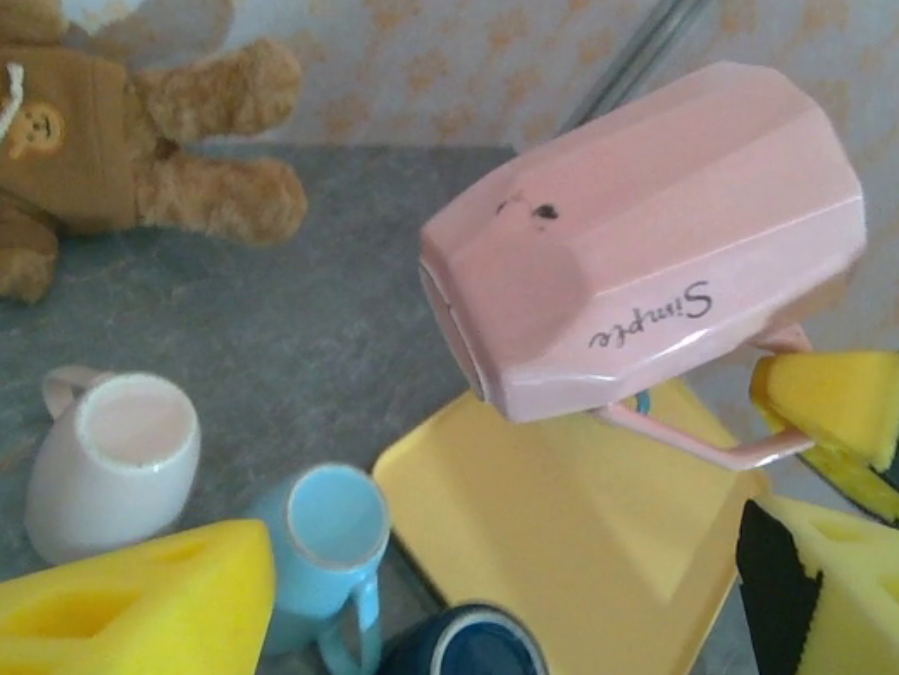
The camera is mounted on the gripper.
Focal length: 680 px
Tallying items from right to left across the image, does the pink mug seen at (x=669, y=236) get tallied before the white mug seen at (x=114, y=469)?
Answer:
yes
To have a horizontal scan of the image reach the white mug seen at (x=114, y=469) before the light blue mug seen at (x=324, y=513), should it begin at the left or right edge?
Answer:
left
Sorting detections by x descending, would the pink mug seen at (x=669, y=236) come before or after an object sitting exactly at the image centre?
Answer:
before
